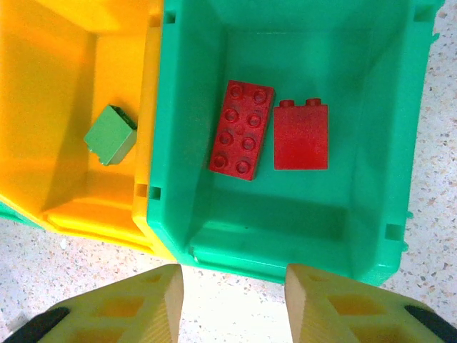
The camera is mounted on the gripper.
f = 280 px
If I nudge the short red lego at (300, 137) horizontally to increase its separation from the gripper, does it move right or left?
=> right
Rotate the picture 90 degrees clockwise: which edge, top or bottom, is the short red lego at (300, 137) now closer to?
=> bottom
